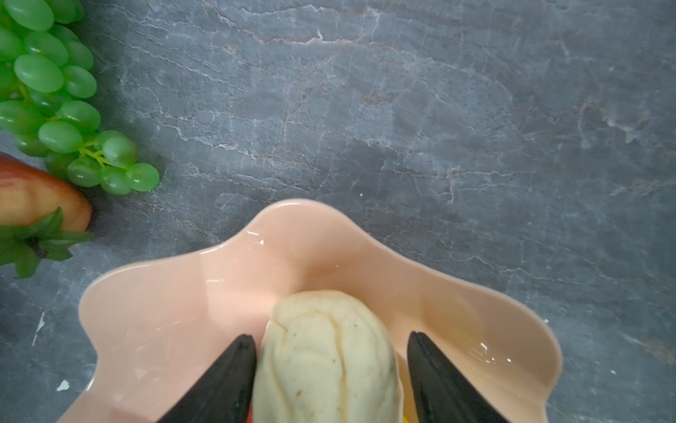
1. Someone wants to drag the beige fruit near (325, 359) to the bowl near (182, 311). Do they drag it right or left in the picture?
left
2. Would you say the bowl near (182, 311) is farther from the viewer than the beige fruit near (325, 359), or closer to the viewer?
farther
